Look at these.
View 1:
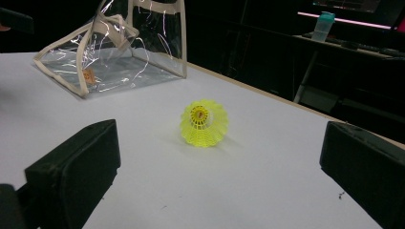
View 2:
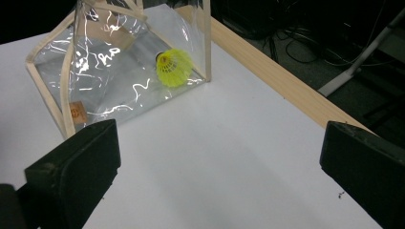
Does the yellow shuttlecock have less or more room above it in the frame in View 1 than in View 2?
more
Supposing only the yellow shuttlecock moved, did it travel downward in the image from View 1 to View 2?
no
